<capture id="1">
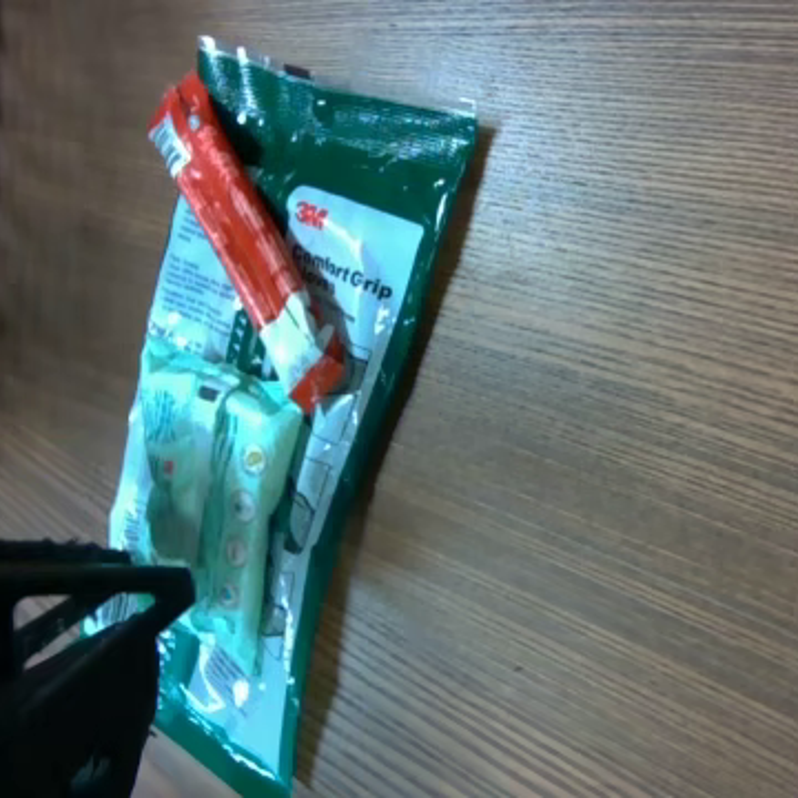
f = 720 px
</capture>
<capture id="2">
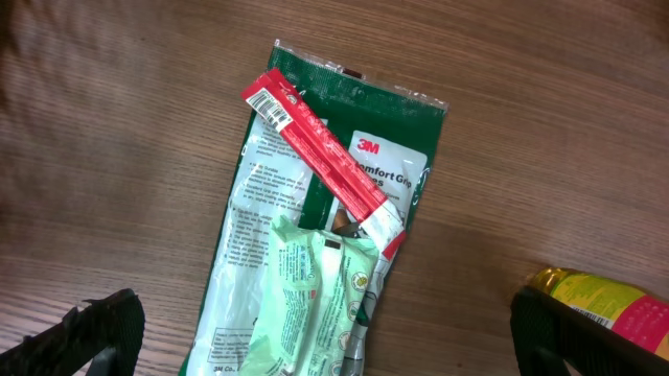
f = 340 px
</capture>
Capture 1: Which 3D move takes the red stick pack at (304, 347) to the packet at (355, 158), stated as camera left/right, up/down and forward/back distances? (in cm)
right: 1.6 centimetres, up: 7.0 centimetres and forward: 0.9 centimetres
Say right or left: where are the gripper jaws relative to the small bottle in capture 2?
left
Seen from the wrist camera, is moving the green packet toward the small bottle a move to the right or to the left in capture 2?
right
